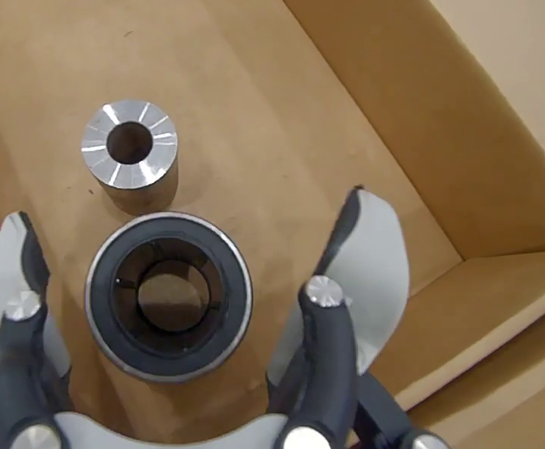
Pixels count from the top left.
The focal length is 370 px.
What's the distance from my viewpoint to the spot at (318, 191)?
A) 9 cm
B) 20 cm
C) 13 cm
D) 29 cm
B
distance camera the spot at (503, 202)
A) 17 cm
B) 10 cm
A
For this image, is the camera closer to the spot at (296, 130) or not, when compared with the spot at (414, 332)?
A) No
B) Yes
A
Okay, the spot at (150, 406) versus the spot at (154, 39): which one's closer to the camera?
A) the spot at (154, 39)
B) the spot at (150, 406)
B
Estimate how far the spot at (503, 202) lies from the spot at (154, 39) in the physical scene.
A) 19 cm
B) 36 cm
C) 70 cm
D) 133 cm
A
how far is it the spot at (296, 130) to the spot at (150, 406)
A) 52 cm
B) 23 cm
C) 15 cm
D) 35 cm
C
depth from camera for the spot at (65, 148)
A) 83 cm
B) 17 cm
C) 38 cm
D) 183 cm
B
